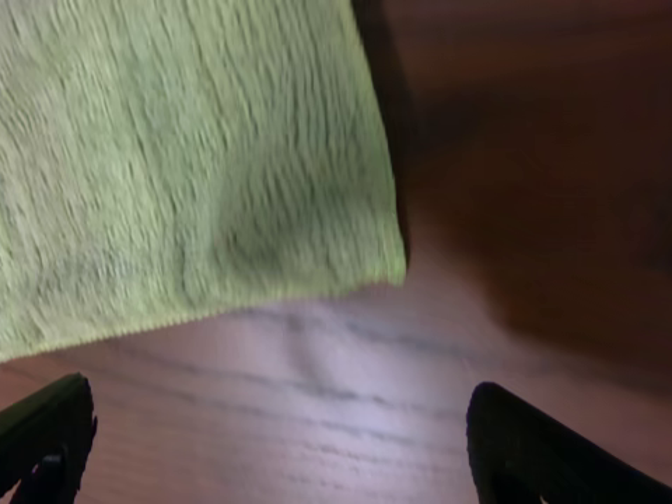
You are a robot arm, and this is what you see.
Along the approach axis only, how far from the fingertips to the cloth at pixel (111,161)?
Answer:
about 7.2 cm
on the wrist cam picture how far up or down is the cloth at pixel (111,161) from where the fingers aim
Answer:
up by 3.6 cm
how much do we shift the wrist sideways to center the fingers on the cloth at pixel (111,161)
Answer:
left by 5.4 cm
